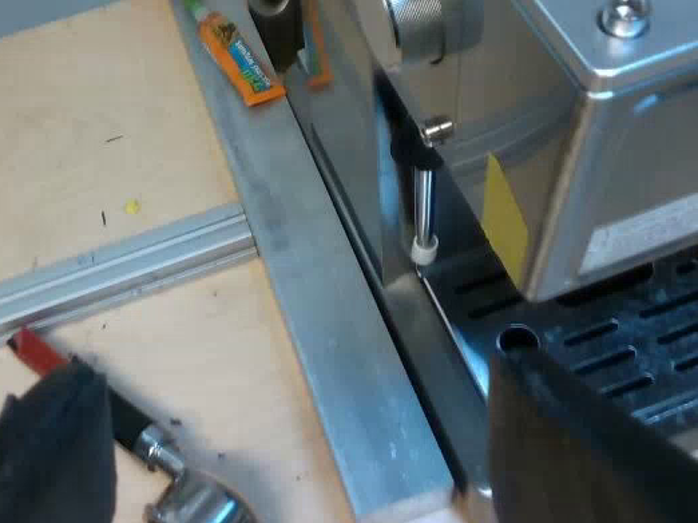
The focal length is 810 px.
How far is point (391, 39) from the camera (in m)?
0.24
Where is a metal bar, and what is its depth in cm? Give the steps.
Location: (92, 281)
Opposite edges: (32, 273), (50, 325)
Size in pixels = √((50 - 32)² + (325 - 273)²) = 55 px
Actual size ≈ 3.5 cm
Depth = focal length × actual size / size in pixels = 810 × 3.5 / 55 = 51.5 cm
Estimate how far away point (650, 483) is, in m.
0.08
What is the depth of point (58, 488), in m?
0.09
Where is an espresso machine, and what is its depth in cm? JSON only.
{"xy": [491, 80], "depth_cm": 21.7}
